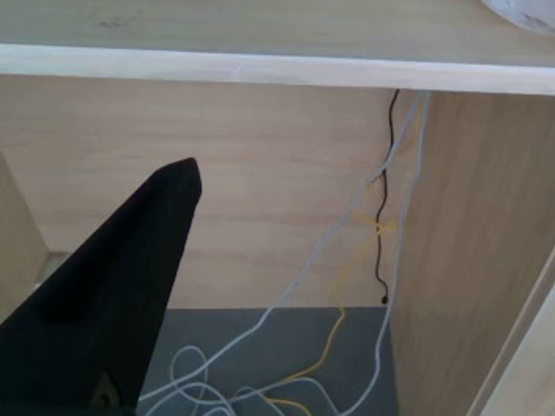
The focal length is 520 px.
| viewer distance to point column 137, row 130 | 92 cm. |
| point column 458, row 367 depth | 70 cm. |
| point column 204, row 0 depth | 34 cm. |
